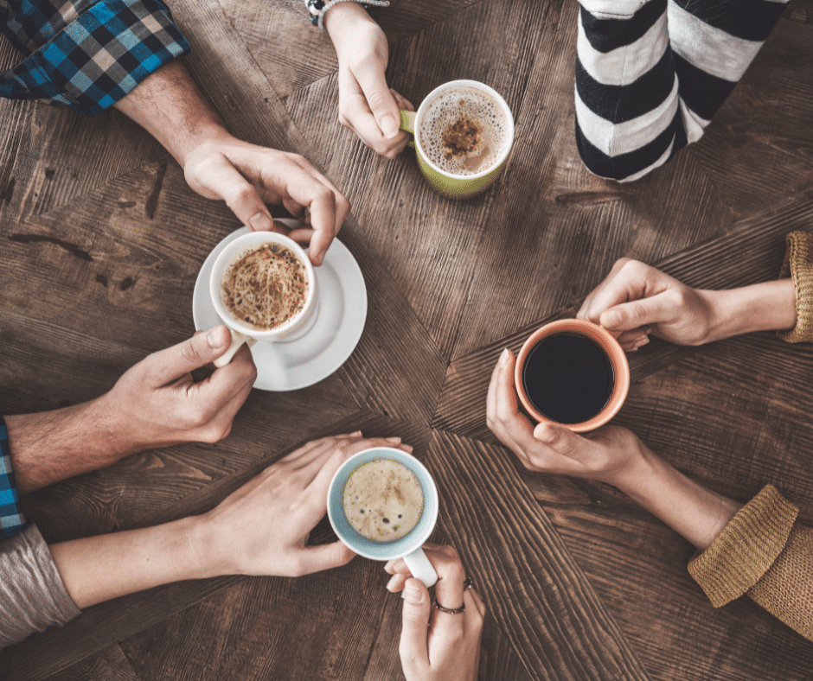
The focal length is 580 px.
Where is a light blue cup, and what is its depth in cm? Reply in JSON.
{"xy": [397, 545], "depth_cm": 45.3}
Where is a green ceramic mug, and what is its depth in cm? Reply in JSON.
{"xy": [433, 167], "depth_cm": 46.4}
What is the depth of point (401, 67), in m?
0.548
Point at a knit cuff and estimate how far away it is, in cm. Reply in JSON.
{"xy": [745, 547], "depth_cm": 48.9}
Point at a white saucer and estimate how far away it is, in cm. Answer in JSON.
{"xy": [322, 333], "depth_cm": 50.9}
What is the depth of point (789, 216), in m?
0.544
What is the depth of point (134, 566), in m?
0.502
